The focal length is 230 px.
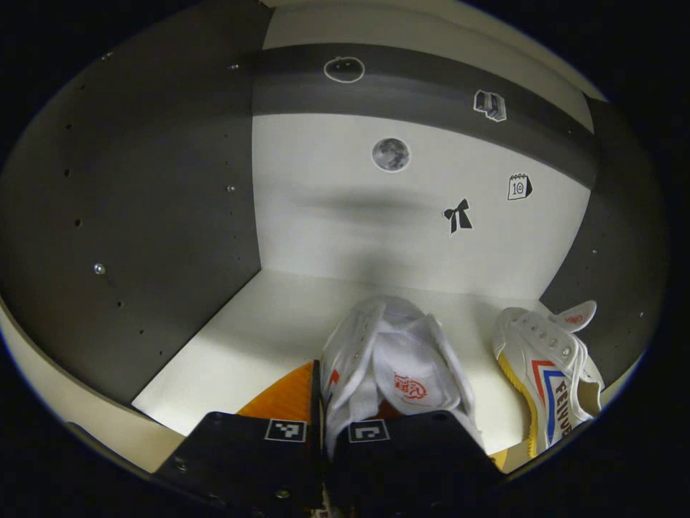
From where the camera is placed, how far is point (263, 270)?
1.114 ft

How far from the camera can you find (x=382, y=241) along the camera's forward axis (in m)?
0.315

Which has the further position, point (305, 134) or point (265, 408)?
point (305, 134)

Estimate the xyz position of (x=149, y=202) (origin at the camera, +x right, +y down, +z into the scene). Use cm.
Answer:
(-13.6, -4.6, 11.3)

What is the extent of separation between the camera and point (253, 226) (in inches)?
11.81

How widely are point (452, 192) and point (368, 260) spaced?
0.161 meters

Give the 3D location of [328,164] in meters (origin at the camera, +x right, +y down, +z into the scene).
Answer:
(-0.019, -0.129, 0.254)

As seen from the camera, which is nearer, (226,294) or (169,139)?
(169,139)

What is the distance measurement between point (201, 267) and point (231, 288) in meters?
0.069

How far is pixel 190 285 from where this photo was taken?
0.177 meters

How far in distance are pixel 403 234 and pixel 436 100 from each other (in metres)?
0.207

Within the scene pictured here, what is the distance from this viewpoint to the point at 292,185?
0.904 feet

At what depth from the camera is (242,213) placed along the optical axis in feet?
0.870

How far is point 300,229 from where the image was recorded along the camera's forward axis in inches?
12.45

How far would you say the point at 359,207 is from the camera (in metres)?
0.288

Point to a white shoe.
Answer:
(396, 356)

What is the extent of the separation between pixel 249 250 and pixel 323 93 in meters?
0.249

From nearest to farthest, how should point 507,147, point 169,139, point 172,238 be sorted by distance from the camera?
point 169,139 < point 172,238 < point 507,147
